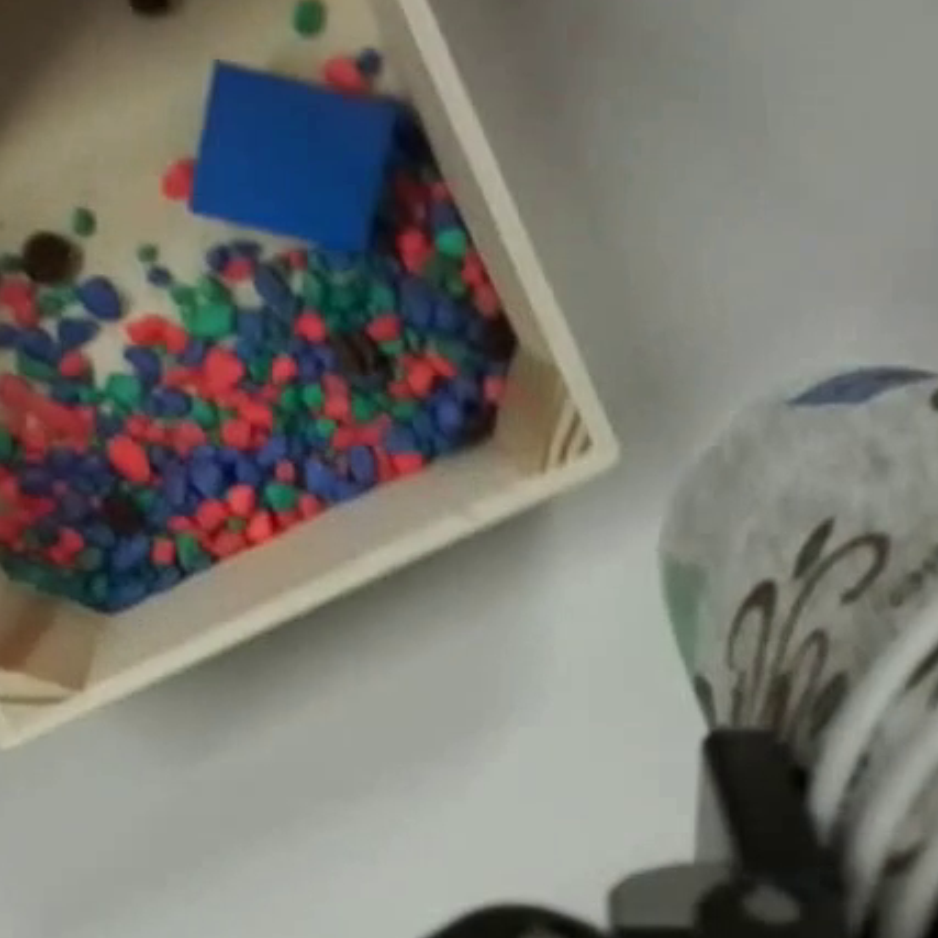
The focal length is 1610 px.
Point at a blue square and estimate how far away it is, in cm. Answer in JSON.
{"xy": [293, 157], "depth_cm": 32.1}
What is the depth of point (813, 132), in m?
0.356
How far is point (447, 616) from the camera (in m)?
0.377
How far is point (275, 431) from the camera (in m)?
0.352
